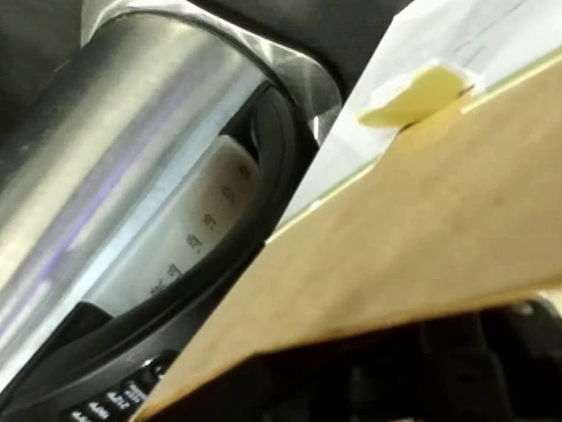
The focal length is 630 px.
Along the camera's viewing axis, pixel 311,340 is 11 cm out.
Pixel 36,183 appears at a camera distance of 29 cm.
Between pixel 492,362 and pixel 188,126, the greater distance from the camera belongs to pixel 188,126.
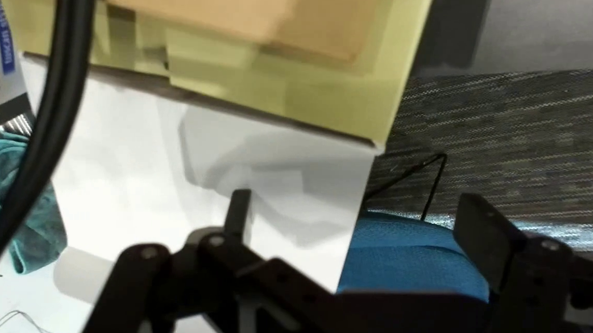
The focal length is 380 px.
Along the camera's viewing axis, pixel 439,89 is 119 cm out.
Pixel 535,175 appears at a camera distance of 126 cm.
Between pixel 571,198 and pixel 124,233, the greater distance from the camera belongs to pixel 571,198.
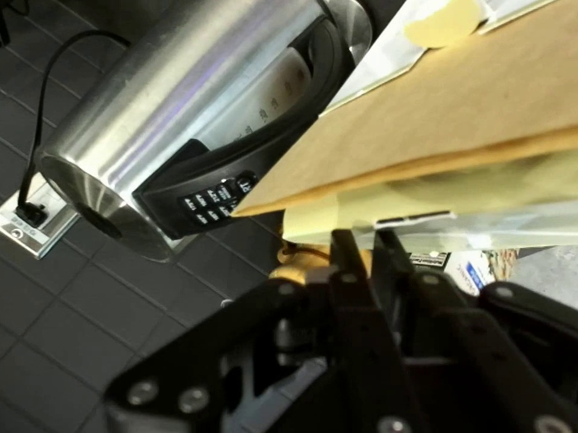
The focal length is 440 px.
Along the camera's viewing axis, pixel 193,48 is 31 cm out.
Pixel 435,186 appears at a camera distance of 14 cm.
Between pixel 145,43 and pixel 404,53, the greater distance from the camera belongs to pixel 145,43.
